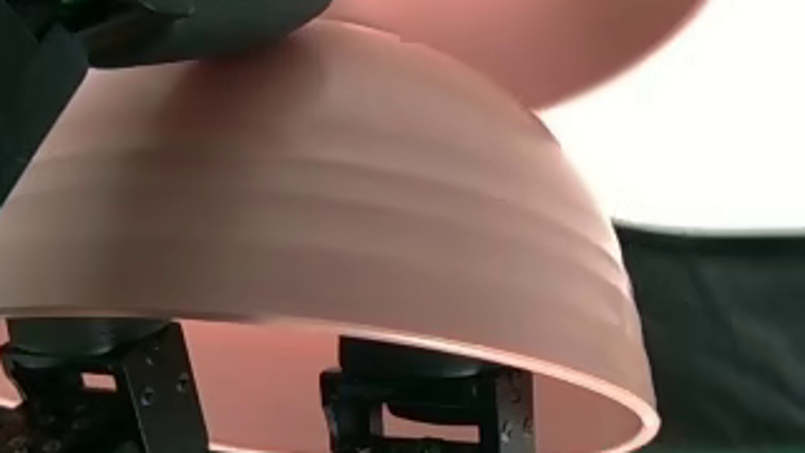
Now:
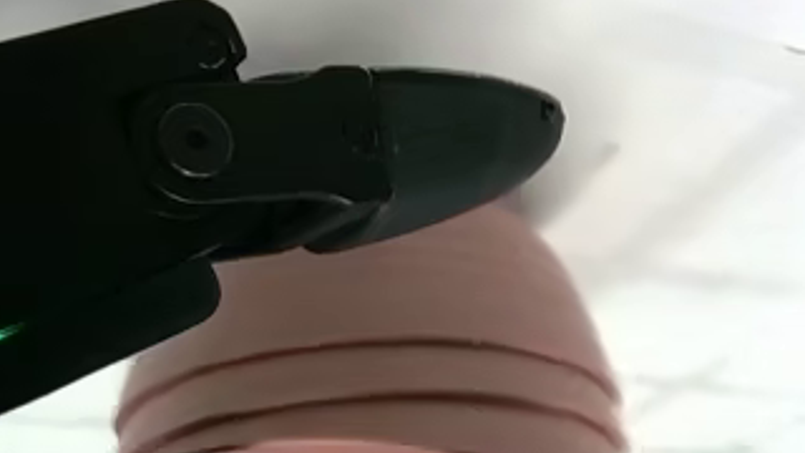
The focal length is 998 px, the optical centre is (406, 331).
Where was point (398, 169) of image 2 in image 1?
on the gripper
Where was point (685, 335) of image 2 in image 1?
out of view
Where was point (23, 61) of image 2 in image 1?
on the gripper
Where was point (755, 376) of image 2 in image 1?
out of view
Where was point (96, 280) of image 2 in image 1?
on the gripper
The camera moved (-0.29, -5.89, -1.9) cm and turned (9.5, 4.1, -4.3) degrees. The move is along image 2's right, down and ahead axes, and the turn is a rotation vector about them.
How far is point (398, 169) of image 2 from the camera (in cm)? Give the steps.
Same point in image 1: it moves with the camera, so can't triangulate
Depth ≈ 10.3 cm
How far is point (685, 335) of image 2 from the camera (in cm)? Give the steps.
Same point in image 1: out of view, so can't triangulate
Depth ≈ 34.3 cm
